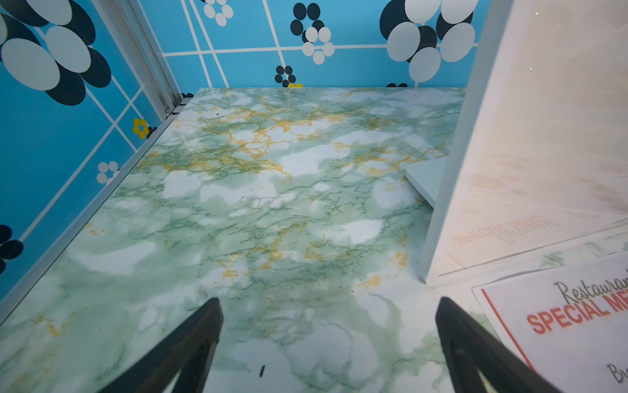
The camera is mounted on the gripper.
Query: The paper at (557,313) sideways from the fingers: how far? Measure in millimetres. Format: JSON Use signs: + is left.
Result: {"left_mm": -177}
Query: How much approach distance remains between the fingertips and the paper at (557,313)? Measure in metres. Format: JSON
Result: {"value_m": 0.045}
